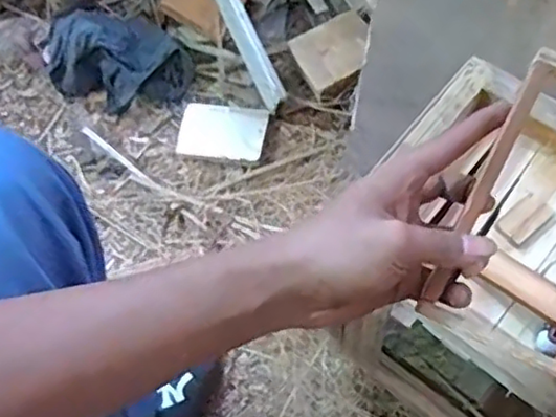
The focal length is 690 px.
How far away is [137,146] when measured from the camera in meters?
1.03

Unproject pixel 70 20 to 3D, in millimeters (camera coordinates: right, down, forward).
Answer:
(-301, -272, 1067)

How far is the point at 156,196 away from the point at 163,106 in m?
0.15

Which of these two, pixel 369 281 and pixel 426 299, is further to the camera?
pixel 426 299

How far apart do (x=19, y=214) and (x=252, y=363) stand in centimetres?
47.6

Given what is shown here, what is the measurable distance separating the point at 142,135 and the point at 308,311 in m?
0.72

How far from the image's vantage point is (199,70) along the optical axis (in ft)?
3.50

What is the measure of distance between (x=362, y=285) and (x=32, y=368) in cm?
17.0

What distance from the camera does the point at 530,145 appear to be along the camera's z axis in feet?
2.16

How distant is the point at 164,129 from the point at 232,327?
70.6 cm

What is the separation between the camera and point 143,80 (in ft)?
3.43

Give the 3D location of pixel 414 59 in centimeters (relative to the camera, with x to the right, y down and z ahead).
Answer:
(17.6, -19.0, 88.7)

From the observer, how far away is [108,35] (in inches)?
40.92

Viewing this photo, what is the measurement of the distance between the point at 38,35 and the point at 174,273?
2.859 ft

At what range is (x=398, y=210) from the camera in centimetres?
37.4

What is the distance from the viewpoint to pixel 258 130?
1.00 metres

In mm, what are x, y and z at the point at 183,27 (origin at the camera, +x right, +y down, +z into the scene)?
(-142, -276, 1104)

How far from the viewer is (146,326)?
0.36m

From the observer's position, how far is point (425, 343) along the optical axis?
2.588 feet
